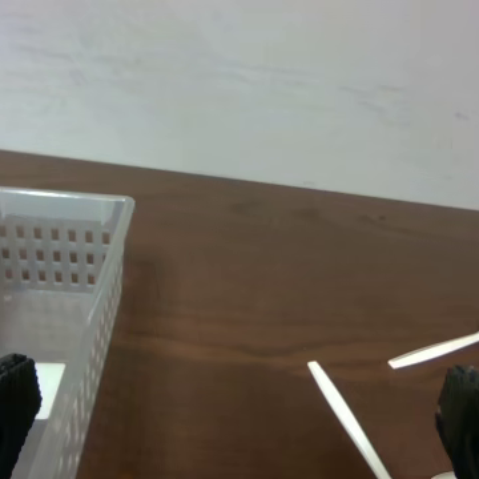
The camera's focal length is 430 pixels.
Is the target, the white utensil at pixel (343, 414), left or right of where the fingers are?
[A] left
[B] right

B

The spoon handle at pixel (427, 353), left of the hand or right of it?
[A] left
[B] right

B

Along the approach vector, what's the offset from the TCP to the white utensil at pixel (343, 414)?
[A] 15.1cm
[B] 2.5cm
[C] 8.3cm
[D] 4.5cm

A

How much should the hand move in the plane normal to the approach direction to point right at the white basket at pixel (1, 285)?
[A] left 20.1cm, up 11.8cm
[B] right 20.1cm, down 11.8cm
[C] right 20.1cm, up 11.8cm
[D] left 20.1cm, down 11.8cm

D

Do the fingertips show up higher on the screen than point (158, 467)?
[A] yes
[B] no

A

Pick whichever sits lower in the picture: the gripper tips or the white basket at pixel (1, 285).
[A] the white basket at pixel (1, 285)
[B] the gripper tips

B

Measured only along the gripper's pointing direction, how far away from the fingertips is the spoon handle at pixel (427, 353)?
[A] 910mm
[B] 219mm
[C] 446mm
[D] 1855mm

B

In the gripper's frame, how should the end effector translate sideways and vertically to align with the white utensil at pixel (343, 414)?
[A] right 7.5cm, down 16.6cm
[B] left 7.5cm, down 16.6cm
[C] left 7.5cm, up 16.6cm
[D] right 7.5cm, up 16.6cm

A

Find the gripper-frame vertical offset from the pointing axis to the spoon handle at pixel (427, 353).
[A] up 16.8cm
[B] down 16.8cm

B

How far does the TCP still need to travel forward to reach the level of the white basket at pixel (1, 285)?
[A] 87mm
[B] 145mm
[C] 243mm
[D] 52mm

C

